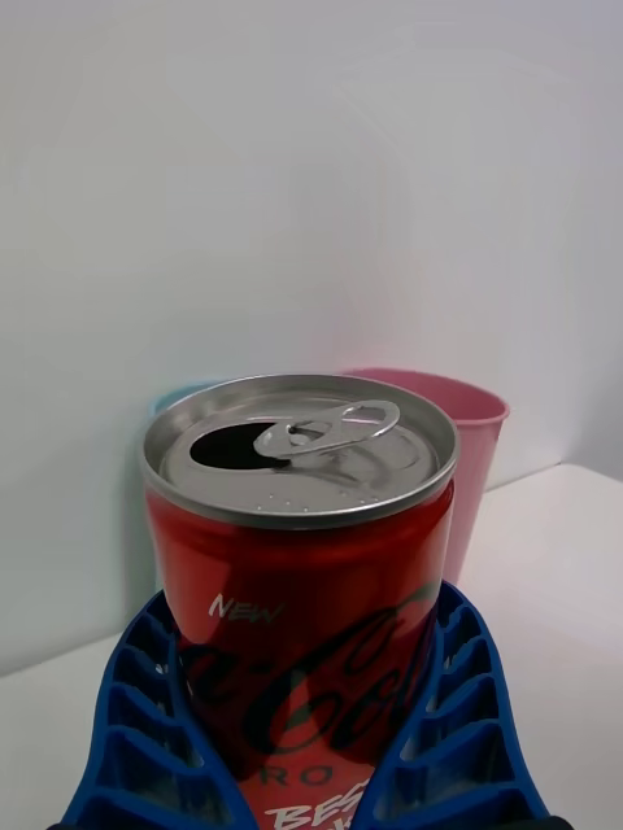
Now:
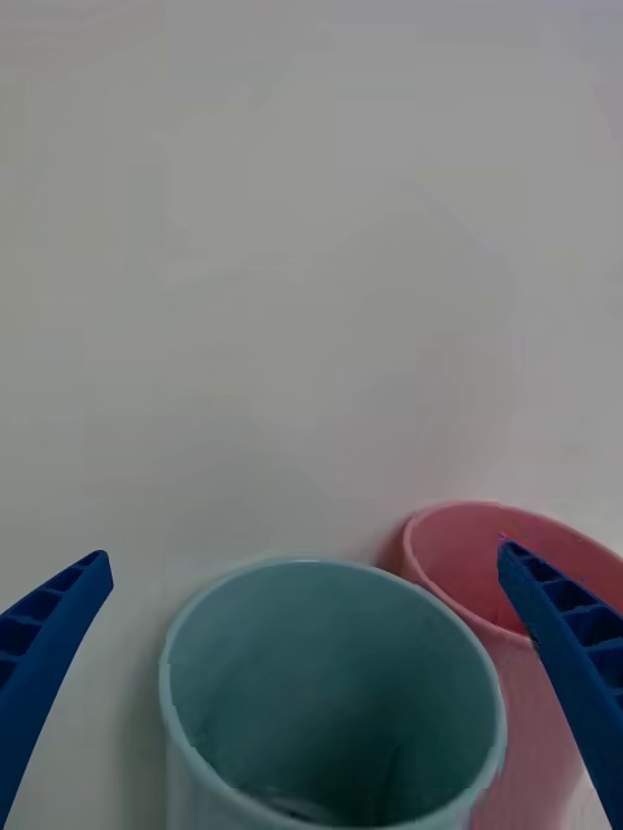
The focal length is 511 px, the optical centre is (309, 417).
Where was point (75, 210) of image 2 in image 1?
[92, 99]
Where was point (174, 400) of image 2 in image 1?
[156, 243]
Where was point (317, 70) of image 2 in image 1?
[250, 18]
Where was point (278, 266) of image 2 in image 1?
[227, 155]
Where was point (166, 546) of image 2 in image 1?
[151, 356]
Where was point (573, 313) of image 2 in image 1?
[472, 228]
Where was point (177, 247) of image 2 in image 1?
[157, 132]
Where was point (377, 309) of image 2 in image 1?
[303, 198]
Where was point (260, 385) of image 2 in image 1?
[217, 243]
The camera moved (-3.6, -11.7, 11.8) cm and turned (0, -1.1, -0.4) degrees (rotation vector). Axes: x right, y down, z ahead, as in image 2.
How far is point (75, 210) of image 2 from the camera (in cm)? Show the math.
In image 1: (92, 99)
Lens distortion: small
Corrected for the turn = (92, 99) rotated by (0, 1.1, 0.4) degrees = (106, 100)
Disparity in y = 100 - 210 = -110 px
Pixels from centre = 100 - 417 = -317 px
Depth = (focal length * move down - pixels from centre * move ahead) / disparity = (511 * (-11.7) - (-317) * 11.8) / (-110) = (-5978.7 - (-3740.6)) / (-110) = -2238.1 / (-110) = 20.3 cm
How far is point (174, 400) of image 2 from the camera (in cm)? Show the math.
In image 1: (156, 243)
Lens distortion: small
Corrected for the turn = (156, 243) rotated by (0, 1.1, 0.4) degrees = (168, 243)
Disparity in y = 243 - 400 = -157 px
Pixels from centre = 243 - 417 = -174 px
Depth = (focal length * move down - pixels from centre * move ahead) / disparity = (511 * (-11.7) - (-174) * 11.8) / (-157) = (-5978.7 - (-2053.2)) / (-157) = -3925.5 / (-157) = 25.0 cm
